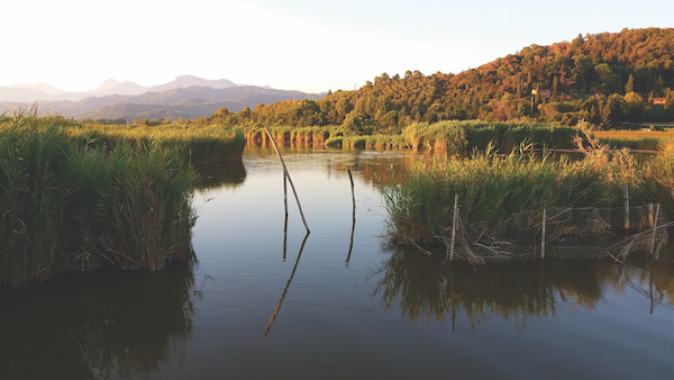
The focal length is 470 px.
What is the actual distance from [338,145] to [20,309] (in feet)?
154

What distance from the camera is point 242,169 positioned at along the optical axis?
86.8ft

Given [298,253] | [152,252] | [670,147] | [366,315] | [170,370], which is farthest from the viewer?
[670,147]

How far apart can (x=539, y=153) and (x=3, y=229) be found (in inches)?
1605

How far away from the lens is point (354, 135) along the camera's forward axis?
54844 millimetres

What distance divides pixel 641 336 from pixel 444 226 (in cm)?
413

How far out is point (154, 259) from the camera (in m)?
7.96

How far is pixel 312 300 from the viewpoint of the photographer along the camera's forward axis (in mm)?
7129

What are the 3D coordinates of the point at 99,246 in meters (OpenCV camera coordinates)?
(-3.99, 0.95, 7.88)

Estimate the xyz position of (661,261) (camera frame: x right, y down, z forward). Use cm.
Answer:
(633, 139, 915)

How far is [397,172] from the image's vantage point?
24422mm

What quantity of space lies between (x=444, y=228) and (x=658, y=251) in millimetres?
4554

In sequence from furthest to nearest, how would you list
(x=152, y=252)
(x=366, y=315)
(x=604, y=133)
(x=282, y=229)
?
(x=604, y=133) > (x=282, y=229) > (x=152, y=252) > (x=366, y=315)

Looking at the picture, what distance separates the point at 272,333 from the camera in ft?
19.5

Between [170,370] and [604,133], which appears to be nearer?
[170,370]

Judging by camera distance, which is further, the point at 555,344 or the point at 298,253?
the point at 298,253

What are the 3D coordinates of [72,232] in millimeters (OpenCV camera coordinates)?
(-4251, 677, 7531)

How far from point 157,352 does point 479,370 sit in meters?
3.67

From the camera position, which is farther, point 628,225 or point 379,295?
point 628,225

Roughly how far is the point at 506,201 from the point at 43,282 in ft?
28.4

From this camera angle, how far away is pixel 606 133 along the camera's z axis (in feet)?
167

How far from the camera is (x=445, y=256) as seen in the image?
9312 mm

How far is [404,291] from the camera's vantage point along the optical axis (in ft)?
25.1
